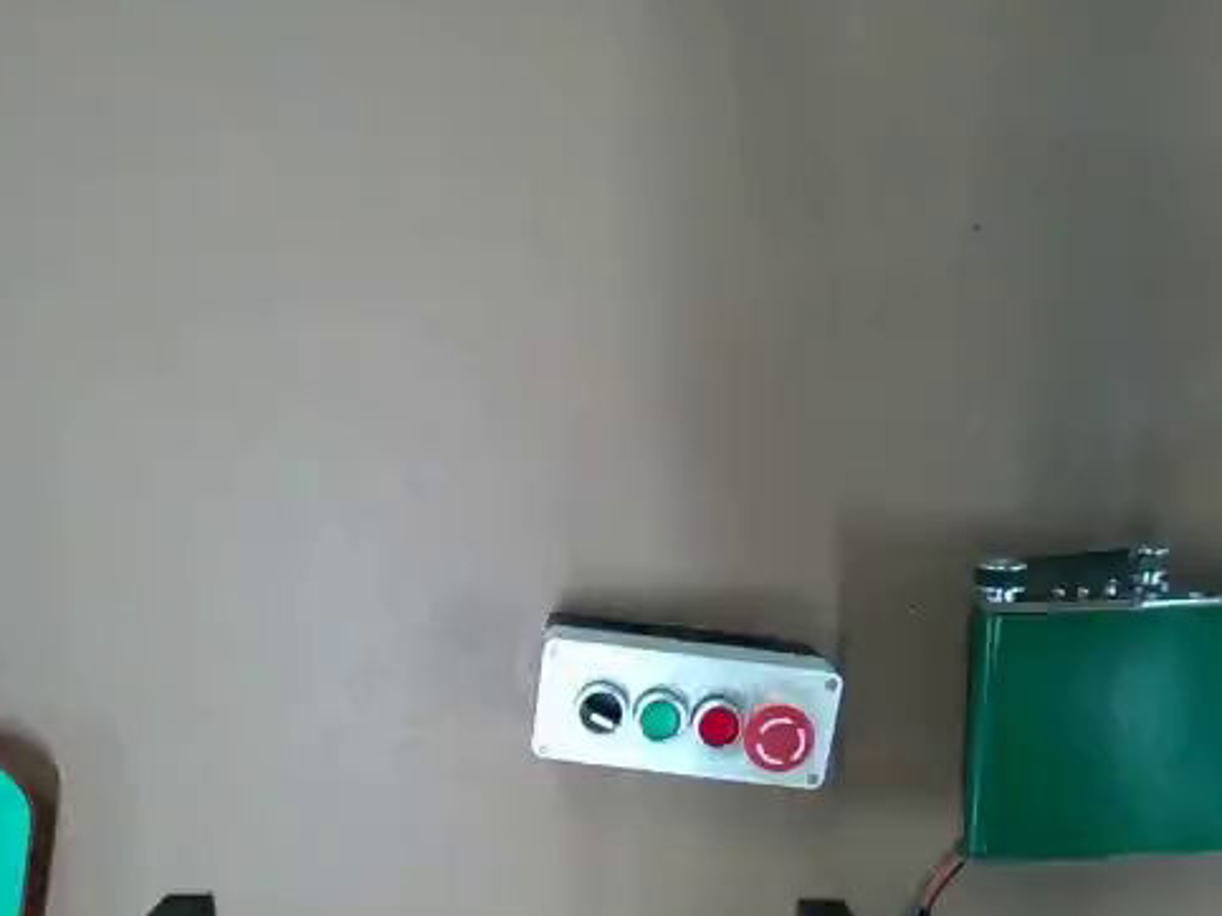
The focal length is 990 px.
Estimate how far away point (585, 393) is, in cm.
58.8
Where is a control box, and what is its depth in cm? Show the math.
Location: (643, 697)
Edge pixels: (540, 684), (836, 720)
Span in pixels = √((836 - 540)² + (720 - 684)²) = 298 px
Real span ≈ 17.0 cm
Distance from the camera = focal length × real span / span in pixels = 990 × 17.0 / 298 = 56.5 cm
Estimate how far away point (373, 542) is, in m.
0.605
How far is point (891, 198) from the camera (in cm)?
56.6
